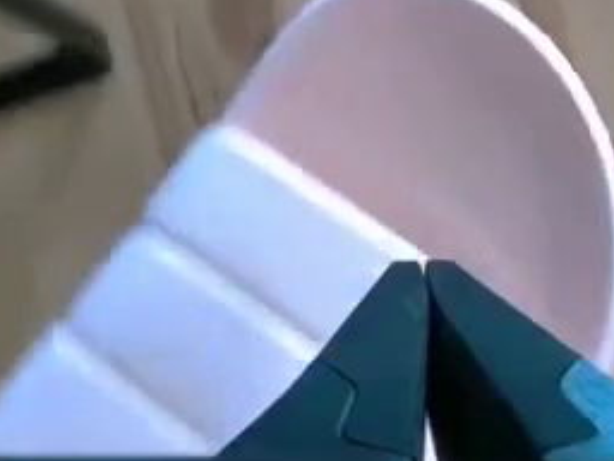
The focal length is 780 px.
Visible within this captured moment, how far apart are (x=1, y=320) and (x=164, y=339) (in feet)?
0.285

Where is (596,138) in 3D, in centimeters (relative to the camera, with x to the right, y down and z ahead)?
(5.8, -1.8, 15.0)

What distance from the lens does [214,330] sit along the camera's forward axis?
135 mm

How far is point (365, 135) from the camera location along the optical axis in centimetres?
16.9

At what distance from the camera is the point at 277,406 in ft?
0.221

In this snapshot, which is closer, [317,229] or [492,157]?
[317,229]

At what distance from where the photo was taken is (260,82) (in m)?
0.167

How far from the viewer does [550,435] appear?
0.202 ft

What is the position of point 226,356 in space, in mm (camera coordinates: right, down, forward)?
(-13, 21, 135)

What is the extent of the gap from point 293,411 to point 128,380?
0.075 metres

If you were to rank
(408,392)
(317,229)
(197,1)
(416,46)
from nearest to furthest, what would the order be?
(408,392) < (317,229) < (416,46) < (197,1)

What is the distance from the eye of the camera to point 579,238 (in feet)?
0.519

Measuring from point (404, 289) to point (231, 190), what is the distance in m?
0.054

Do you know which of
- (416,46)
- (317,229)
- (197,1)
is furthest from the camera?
(197,1)

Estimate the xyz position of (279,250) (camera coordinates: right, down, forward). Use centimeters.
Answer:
(-0.5, 0.3, 13.7)

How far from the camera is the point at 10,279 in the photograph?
20.4cm

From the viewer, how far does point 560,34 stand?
7.08 inches

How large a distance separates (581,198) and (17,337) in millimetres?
141

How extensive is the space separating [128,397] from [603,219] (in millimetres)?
97

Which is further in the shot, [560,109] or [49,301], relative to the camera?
[49,301]

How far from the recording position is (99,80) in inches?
7.90

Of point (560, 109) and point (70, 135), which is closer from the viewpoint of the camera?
point (560, 109)

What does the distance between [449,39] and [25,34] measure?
0.376 ft
